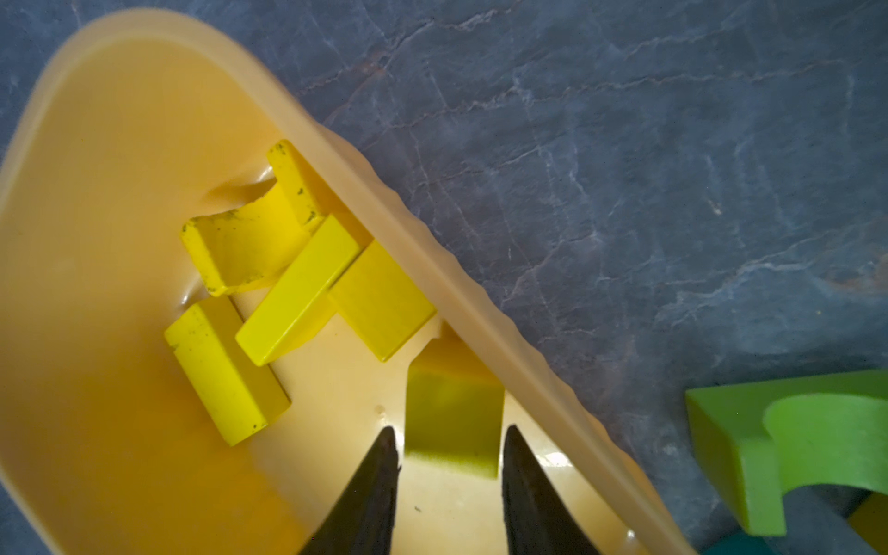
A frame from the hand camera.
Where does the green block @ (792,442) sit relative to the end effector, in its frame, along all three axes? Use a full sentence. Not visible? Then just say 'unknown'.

Measured from the fingertips in the gripper frame, the green block @ (792,442) lies 106 mm to the right, 0 mm up and 2 mm forward.

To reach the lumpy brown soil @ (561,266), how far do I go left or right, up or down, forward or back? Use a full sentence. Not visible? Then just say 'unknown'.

unknown

